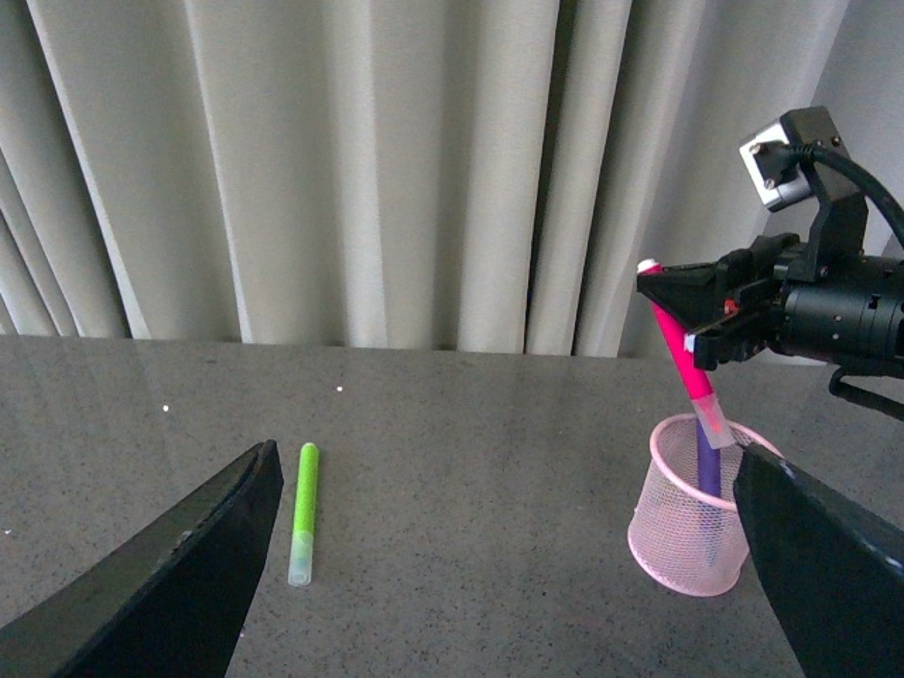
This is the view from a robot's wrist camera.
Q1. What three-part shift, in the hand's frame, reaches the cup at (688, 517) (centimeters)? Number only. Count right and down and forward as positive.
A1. (14.4, 20.6, 18.0)

